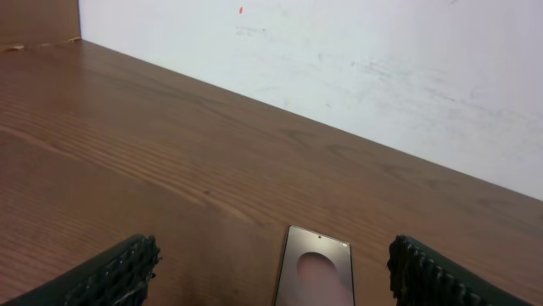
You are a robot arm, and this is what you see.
Q1. What 3D move, in the hand's own frame, puts the fingertips on the phone?
A1. right by 0.044 m, down by 0.164 m, forward by 0.126 m

